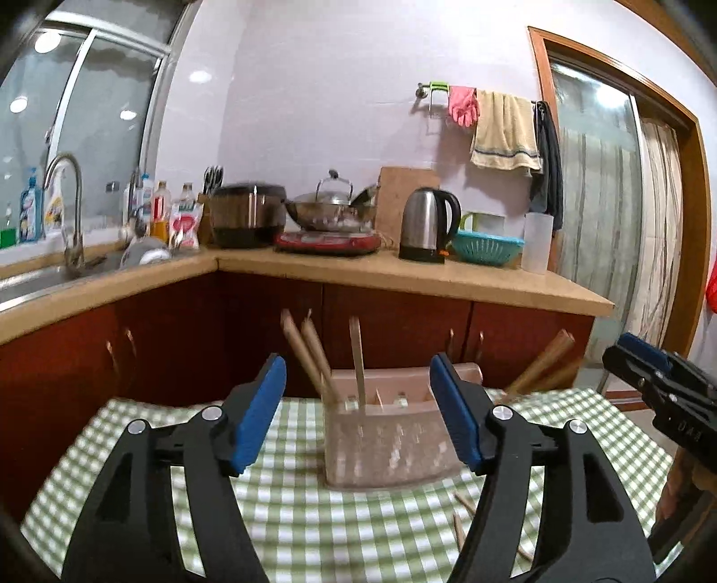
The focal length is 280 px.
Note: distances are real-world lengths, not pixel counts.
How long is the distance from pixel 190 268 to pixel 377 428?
649 millimetres

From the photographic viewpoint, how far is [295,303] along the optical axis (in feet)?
2.361

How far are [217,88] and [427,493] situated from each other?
1.874m

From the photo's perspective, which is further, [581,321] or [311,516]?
[581,321]

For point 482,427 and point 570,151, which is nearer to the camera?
point 482,427

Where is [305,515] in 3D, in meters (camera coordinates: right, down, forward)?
(-0.059, 0.251, 0.227)

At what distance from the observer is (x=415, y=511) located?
0.240 metres

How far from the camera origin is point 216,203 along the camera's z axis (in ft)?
2.705

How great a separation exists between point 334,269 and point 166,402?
0.578 m

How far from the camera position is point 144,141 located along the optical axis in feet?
2.933

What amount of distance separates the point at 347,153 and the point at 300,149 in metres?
0.236

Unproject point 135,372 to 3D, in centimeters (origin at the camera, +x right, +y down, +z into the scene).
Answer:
(-52.3, 19.4, 46.8)

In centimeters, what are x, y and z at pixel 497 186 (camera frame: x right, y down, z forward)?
(58.6, -43.4, 100.3)

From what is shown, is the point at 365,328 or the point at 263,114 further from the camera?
the point at 263,114

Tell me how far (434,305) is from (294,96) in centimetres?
124.1

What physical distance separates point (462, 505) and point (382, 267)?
550 millimetres

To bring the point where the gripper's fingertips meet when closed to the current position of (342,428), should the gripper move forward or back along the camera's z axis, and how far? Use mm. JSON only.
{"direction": "forward", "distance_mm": 105}

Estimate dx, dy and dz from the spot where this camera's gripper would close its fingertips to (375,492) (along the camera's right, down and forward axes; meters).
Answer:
(0.020, 0.210, 0.138)

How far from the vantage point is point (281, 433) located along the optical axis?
36.0 cm

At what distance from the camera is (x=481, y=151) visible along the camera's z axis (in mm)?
934

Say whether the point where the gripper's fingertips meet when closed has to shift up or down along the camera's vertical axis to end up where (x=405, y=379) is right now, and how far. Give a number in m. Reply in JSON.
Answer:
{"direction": "down", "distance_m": 0.065}

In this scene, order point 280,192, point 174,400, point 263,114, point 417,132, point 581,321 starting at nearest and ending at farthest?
point 581,321 → point 174,400 → point 280,192 → point 417,132 → point 263,114

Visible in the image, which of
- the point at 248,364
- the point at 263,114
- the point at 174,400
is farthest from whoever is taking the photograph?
the point at 263,114

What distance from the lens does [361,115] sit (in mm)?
1077

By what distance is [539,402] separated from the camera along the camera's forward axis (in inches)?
17.03

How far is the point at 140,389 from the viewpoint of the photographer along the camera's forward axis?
0.476 m

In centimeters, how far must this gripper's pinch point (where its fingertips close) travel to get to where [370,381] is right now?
17.0
